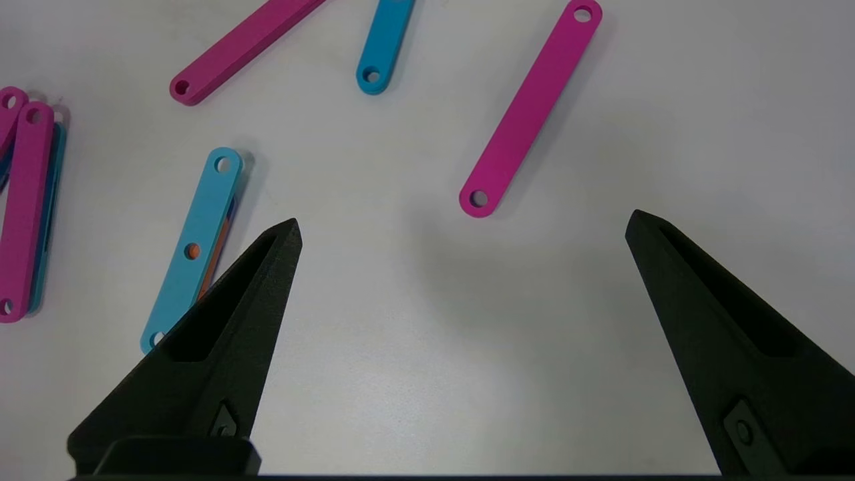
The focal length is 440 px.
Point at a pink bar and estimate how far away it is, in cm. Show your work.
Location: (559, 57)
Edges: (514, 98), (548, 117)
Size in the image = √((548 − 514)² + (117 − 98)²) = 39 px
True size ≈ 2.0 cm
Depth = focal length × true size / size in the image = 440 × 2.0 / 39 = 22.6 cm
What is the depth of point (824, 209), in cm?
21.2
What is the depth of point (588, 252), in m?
0.222
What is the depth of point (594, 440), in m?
0.209
